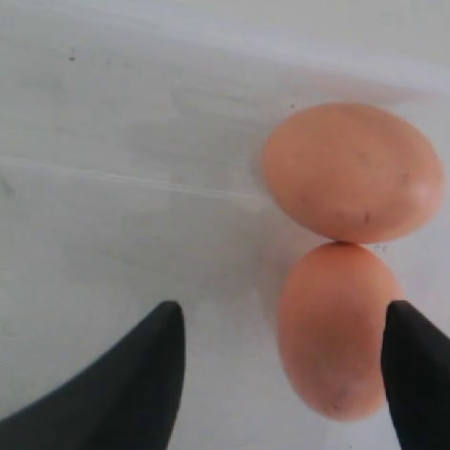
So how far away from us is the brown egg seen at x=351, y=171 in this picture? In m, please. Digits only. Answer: 0.135
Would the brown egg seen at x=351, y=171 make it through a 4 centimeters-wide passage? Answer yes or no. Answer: No
